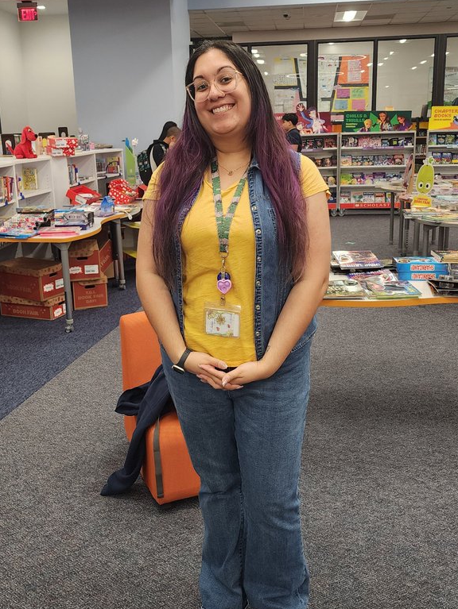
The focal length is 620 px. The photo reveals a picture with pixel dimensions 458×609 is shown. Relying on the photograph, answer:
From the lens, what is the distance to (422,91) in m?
14.6

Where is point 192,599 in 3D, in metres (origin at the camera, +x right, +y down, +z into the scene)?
(-0.12, 0.96, 2.07)

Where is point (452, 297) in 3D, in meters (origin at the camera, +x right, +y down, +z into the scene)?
(1.02, -0.04, 2.88)

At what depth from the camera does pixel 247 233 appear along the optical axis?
1455 mm

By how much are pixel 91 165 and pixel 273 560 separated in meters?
6.57

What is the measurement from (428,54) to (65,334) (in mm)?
12687

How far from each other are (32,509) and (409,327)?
328 cm

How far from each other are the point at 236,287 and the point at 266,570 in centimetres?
82

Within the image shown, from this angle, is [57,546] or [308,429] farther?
[308,429]

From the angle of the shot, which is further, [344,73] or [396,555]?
[344,73]

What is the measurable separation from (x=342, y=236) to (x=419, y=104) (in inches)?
294

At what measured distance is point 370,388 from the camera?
3.72 m

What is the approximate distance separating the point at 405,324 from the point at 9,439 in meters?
3.14

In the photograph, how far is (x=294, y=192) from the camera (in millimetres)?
1481

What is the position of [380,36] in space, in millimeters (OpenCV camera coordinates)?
(3130, -5547, 12768)

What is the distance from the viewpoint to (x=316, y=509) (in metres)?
2.55

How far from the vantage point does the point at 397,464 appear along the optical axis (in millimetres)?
2874

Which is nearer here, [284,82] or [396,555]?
[396,555]

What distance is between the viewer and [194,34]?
1393 centimetres

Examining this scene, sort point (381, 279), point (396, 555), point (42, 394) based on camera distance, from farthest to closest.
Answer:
point (42, 394) → point (381, 279) → point (396, 555)

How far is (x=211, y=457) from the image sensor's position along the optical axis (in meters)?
1.68

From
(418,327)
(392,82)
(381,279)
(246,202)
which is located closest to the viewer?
(246,202)

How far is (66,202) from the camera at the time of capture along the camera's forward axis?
6.66 metres
